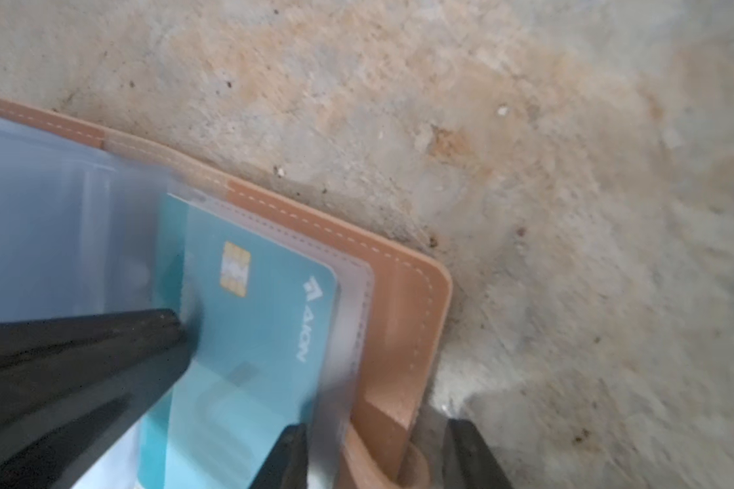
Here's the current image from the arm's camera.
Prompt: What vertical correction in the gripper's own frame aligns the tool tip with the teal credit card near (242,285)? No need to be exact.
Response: Shift 2 centimetres up.

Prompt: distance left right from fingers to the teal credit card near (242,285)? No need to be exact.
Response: 3 centimetres to the left, roughly.

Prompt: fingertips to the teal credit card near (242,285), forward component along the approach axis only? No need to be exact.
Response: Still 2 centimetres.

